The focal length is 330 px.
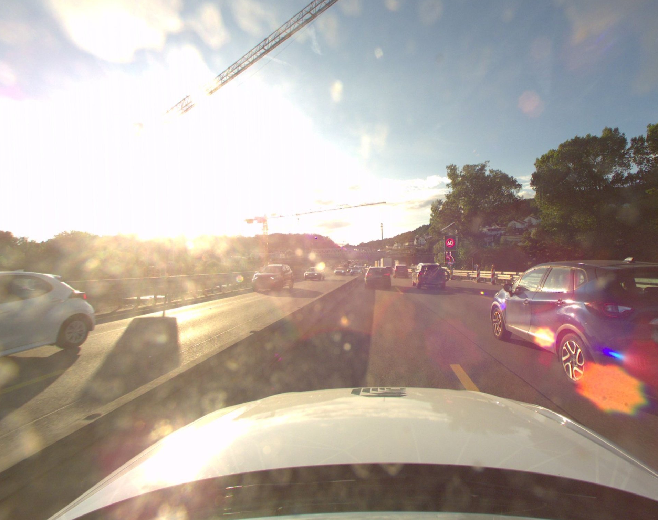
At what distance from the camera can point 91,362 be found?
19.5ft

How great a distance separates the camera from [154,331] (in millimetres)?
8440

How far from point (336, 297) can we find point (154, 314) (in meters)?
6.01

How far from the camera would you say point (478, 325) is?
766cm

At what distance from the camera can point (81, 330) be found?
23.7 feet

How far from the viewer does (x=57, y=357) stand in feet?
20.9

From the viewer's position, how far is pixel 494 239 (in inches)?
2477

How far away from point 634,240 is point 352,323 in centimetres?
5761

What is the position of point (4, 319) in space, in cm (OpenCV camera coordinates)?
(-491, 91, 590)

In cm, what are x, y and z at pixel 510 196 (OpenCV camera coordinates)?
(3612, -1242, 6168)

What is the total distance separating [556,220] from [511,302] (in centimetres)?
7331

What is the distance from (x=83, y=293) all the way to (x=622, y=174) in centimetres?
6825

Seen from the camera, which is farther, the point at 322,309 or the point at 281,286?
the point at 281,286

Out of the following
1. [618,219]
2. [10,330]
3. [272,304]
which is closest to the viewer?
[10,330]

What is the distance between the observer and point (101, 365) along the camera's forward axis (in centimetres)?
564

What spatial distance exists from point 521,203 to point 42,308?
225ft

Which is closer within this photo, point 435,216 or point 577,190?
point 577,190

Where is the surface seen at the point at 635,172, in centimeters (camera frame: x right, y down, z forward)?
(5055, -1428, 4862)

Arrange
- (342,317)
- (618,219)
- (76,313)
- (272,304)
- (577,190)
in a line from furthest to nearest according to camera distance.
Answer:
(577,190)
(618,219)
(272,304)
(342,317)
(76,313)

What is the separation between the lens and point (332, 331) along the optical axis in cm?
769

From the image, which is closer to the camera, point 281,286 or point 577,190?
point 281,286

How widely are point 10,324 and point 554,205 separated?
243ft

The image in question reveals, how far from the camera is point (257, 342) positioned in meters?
4.91
